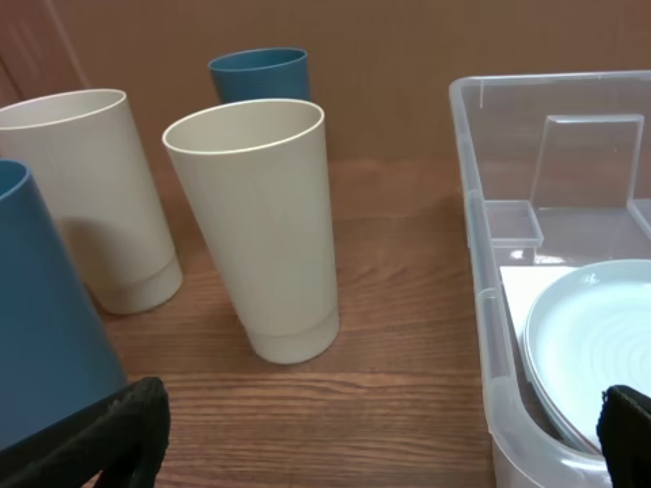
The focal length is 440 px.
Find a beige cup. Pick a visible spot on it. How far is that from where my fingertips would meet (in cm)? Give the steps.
Where the fingertips would meet: at (383, 401), depth ≈ 9.5 cm
Beige cup: at (282, 218), depth ≈ 24.2 cm
Forward = object depth − fingertip depth = 24.2 − 9.5 = 14.7 cm
Right of the fingertips ≈ -5.7 cm
Down from the fingertips ≈ -4.8 cm
Total distance = √(forward² + right² + down²) = √(14.7² + (-5.7)² + (-4.8)²) = 16.5 cm
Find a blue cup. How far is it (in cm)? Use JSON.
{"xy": [35, 359], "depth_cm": 21.9}
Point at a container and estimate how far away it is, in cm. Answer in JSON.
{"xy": [605, 163], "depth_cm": 43.4}
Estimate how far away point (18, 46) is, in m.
0.553
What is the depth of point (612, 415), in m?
0.092
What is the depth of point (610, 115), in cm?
41.5
